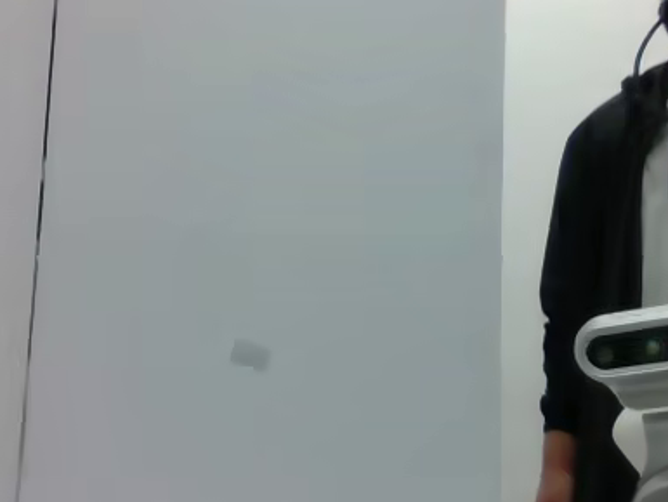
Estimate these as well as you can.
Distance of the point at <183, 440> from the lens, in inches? 37.3 in
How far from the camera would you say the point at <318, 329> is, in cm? 94.2 cm
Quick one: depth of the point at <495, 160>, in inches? 37.2 in
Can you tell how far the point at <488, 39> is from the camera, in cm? 94.9 cm
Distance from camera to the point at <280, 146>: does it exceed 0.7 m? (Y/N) Y
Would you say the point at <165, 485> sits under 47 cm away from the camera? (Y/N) N
